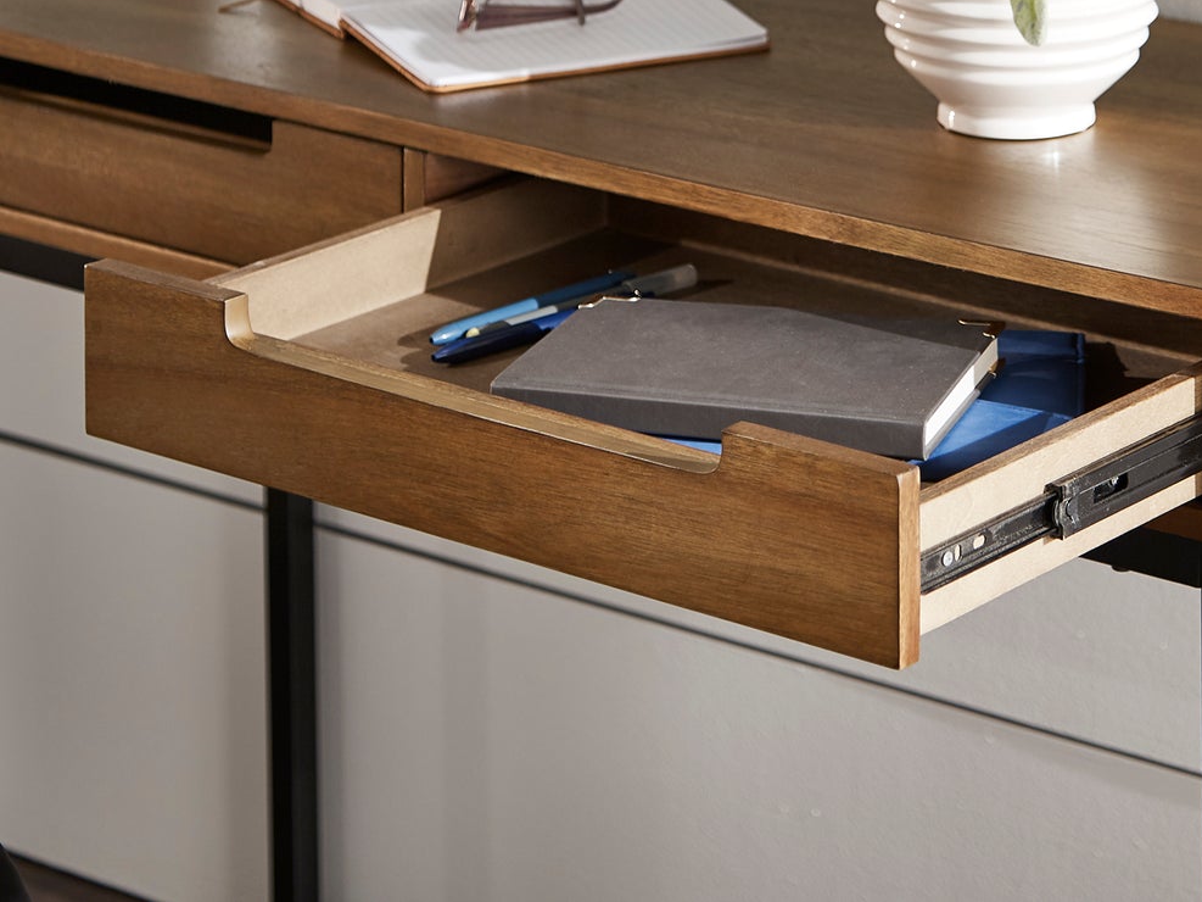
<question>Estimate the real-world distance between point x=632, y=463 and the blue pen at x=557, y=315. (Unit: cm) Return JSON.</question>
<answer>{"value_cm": 23}</answer>
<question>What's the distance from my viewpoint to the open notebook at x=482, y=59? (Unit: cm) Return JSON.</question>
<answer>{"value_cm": 203}</answer>
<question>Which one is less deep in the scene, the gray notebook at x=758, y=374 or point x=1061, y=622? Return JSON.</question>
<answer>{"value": "gray notebook at x=758, y=374"}</answer>
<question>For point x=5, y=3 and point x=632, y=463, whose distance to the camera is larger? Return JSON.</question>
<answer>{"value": "point x=5, y=3"}</answer>
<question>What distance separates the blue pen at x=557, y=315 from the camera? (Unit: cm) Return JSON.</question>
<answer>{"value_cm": 187}</answer>
